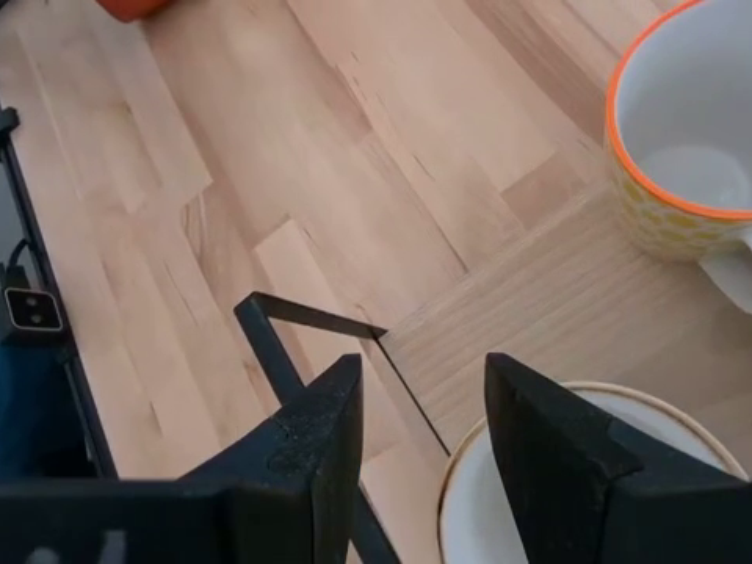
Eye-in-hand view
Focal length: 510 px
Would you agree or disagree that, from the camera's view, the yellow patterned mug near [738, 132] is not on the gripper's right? disagree
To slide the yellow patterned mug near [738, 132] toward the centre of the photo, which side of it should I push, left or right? right
